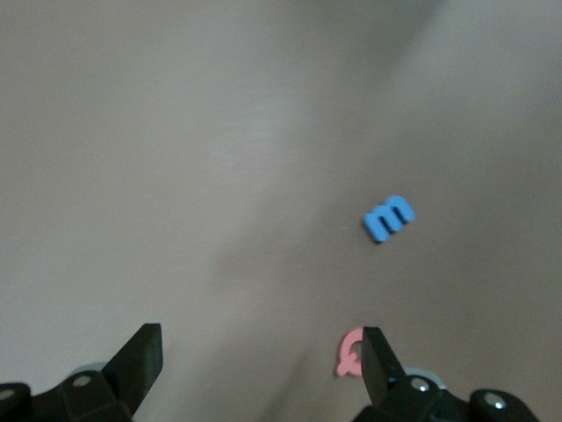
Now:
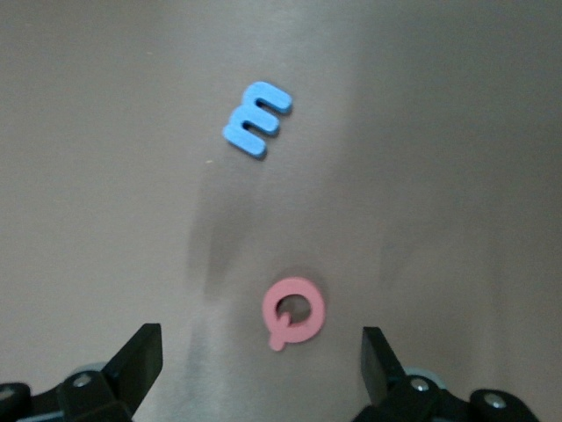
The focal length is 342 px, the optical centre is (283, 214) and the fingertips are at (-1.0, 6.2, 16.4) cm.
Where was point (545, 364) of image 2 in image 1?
out of view
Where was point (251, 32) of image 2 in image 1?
[406, 163]
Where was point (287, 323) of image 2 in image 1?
[354, 359]
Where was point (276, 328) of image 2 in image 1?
[347, 359]
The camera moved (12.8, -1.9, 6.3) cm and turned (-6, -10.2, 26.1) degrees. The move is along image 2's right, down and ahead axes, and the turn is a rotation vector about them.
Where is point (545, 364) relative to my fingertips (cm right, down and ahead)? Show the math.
In image 1: out of view, so can't triangulate
Estimated depth ≈ 17.2 cm
Right of the camera = (x - centre x) * depth / focal length = (545 - 283) * 17.2 / 342 = 13.2 cm
Down from the camera = (y - centre y) * depth / focal length = (364 - 214) * 17.2 / 342 = 7.5 cm
Offset = (right, down, depth) - fingertips = (13.2, 7.5, 17.2) - (-1.0, 6.2, 16.4) = (14.2, 1.3, 0.8) cm
If I closed now, would that point be between the fingertips? no
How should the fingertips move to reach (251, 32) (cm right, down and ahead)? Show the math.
In image 1: (406, 163)
Lens distortion: small
Corrected for the turn = (406, 163) rotated by (6, 10.2, -26.1) degrees = (434, 52)
Disparity in x = 434 - 251 = 183 px
Pixels from centre = 434 - 283 = 151 px
Depth = (focal length * move right - pixels from centre * move ahead) / disparity = (342 * 12.8 - 151 * 6.3) / 183 = (4377.6 - 951.3) / 183 = 3426.3 / 183 = 18.7 cm
Right of the camera ≈ -1.8 cm
Down from the camera ≈ -10.1 cm
Offset = (right, down, depth) - fingertips = (-1.8, -10.1, 18.7) - (-1.0, 6.2, 16.4) = (-0.8, -16.3, 2.3) cm
If I closed now, would that point be between the fingertips? no
